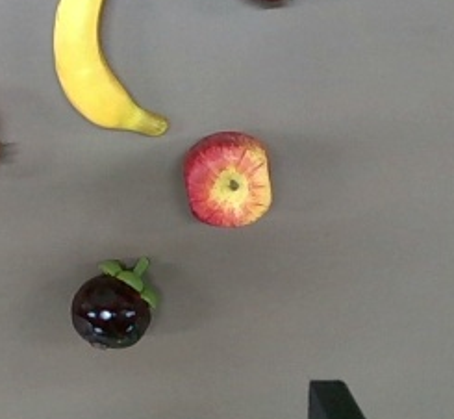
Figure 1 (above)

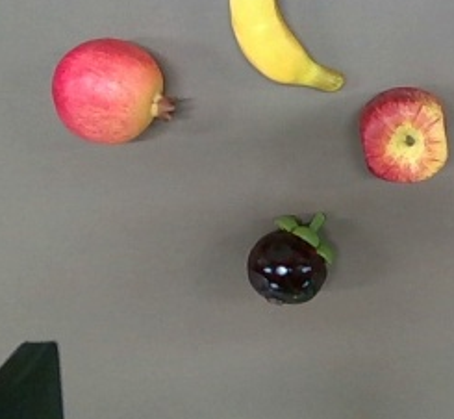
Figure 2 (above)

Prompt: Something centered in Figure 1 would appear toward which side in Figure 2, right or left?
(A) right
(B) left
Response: (A) right

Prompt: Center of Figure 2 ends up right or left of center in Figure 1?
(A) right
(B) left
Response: (B) left

